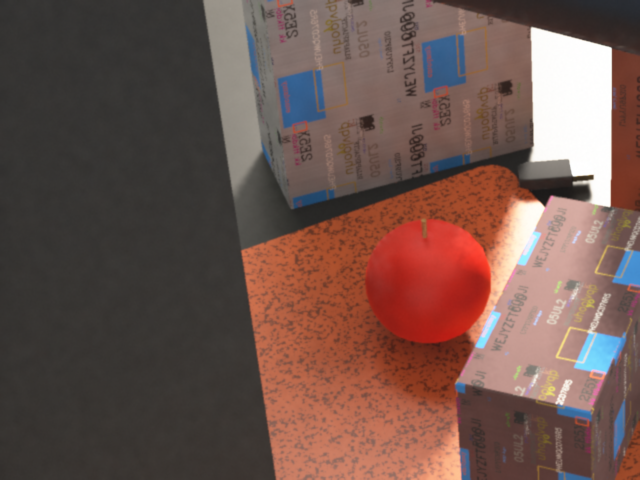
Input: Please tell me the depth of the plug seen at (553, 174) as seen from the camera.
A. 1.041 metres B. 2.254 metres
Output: A.
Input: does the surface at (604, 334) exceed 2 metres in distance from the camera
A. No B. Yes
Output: A.
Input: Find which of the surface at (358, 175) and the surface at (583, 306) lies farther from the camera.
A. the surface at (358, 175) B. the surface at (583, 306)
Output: A.
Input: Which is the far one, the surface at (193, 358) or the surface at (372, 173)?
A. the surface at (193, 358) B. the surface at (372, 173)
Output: B.
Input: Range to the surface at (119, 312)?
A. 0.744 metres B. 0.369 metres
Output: A.
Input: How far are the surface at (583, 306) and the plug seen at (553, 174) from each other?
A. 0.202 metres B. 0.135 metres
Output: A.
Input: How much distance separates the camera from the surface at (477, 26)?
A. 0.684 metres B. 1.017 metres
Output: B.
